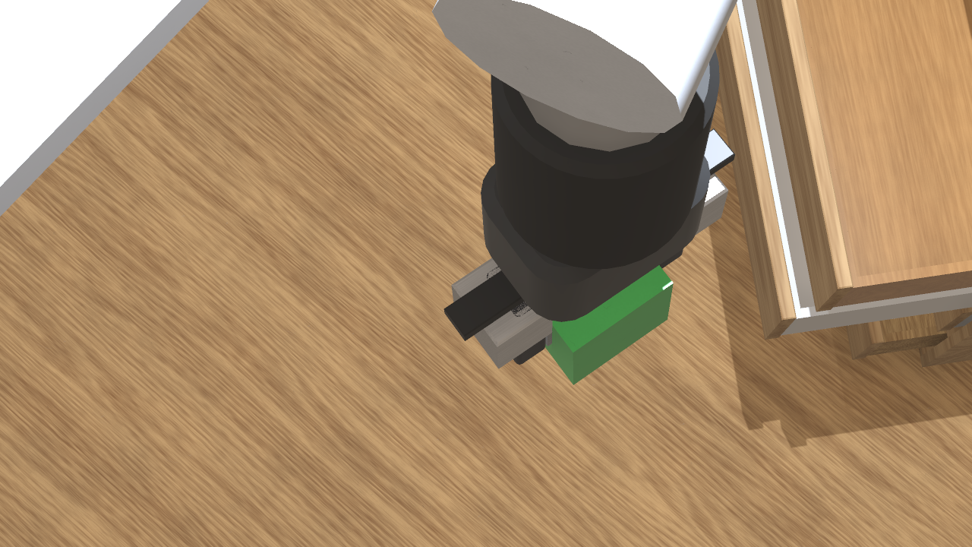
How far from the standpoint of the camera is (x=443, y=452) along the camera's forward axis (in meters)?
1.718

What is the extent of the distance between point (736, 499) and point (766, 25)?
1.627 feet

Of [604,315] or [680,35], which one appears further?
[604,315]

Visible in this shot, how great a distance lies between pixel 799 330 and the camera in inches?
59.49

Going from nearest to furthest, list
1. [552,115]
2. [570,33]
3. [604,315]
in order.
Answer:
1. [570,33]
2. [552,115]
3. [604,315]

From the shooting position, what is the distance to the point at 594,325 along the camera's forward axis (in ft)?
2.107

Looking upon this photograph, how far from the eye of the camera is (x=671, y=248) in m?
0.594

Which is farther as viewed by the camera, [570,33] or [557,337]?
[557,337]

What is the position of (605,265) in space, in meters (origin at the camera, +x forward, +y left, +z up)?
(0.552, -0.037, 0.002)

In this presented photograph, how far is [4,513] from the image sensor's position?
170.4 cm

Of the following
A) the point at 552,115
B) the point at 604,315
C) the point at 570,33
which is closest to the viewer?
the point at 570,33

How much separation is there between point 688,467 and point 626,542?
0.308ft

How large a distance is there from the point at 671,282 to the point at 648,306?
0.013 m

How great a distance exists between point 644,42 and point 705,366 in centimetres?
136.1

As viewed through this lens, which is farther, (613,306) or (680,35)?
(613,306)

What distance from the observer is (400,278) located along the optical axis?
175.4 centimetres

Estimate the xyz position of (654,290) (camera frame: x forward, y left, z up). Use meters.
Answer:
(0.645, -0.061, -0.006)

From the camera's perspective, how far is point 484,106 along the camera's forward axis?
179.2 cm

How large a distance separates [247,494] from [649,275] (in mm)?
1120

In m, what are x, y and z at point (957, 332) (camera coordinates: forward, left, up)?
(1.603, -0.426, -0.053)

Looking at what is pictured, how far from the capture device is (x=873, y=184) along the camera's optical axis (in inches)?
56.61

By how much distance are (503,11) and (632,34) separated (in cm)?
3.1

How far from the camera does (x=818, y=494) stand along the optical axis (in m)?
1.709
